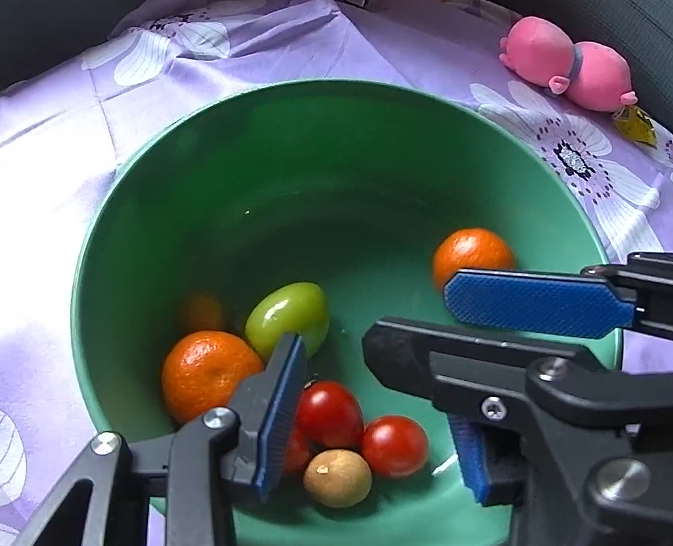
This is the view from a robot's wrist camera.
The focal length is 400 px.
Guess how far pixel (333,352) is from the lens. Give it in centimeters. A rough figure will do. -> 19 centimeters.
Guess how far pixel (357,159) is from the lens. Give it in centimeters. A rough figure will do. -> 20 centimeters.
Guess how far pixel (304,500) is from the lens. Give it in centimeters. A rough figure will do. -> 14 centimeters.
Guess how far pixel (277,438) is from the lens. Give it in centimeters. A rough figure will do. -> 8 centimeters.
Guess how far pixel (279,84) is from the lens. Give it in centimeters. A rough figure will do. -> 17 centimeters.
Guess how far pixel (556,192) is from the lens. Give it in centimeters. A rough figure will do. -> 15 centimeters.
